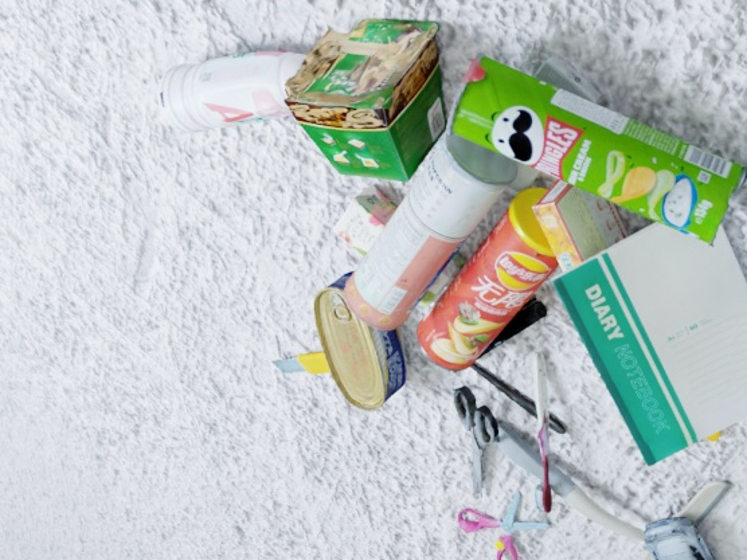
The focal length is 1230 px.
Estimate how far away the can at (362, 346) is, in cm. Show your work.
Opposite edges: (322, 290), (392, 396)
True size parallel to the image plane ~ 13.5 cm
Size in the image = sqrt((392 - 322)**2 + (396 - 290)**2) = 127 px
Depth = focal length * true size / size in the image = 1230 * 13.5 / 127 = 130.7 cm
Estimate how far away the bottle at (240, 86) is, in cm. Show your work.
Opposite edges: (159, 84), (304, 58)
True size parallel to the image plane ~ 14.0 cm
Size in the image = sqrt((304 - 159)**2 + (84 - 58)**2) = 147 px
Depth = focal length * true size / size in the image = 1230 * 14.0 / 147 = 117.1 cm
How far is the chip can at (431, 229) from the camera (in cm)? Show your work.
Opposite edges: (486, 148), (357, 317)
True size parallel to the image plane ~ 19.2 cm
Size in the image = sqrt((486 - 357)**2 + (317 - 148)**2) = 213 px
Depth = focal length * true size / size in the image = 1230 * 19.2 / 213 = 110.9 cm
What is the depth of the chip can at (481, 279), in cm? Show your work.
Opposite edges: (546, 188), (424, 351)
True size parallel to the image plane ~ 19.1 cm
Size in the image = sqrt((546 - 424)**2 + (351 - 188)**2) = 204 px
Depth = focal length * true size / size in the image = 1230 * 19.1 / 204 = 115.2 cm
